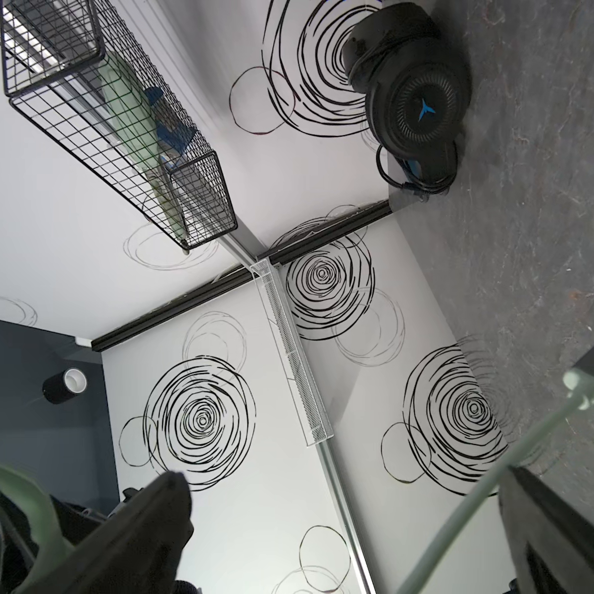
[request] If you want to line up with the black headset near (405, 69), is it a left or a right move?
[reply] right
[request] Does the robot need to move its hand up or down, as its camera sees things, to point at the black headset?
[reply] up
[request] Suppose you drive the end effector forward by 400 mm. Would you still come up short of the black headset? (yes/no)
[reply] no
